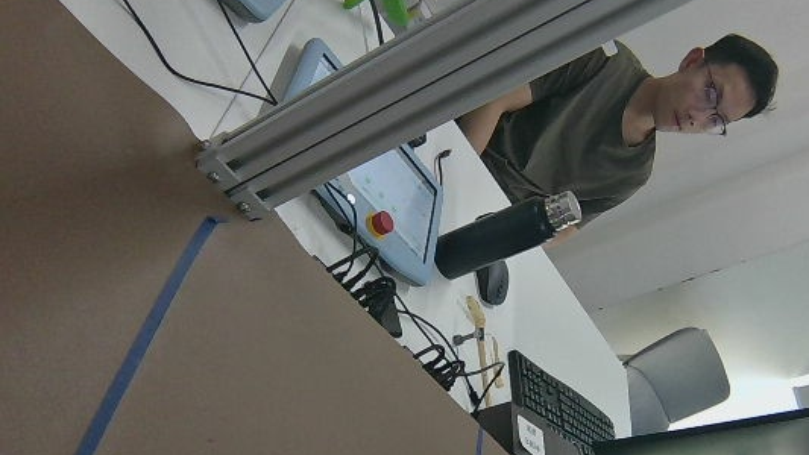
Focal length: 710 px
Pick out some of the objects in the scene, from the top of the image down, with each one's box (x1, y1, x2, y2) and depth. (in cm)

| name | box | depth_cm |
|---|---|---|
| black bottle | [436, 191, 581, 279] | 103.7 |
| black computer mouse | [475, 261, 508, 306] | 118.3 |
| wooden stick | [466, 296, 492, 406] | 111.1 |
| gray chair | [622, 328, 730, 435] | 238.3 |

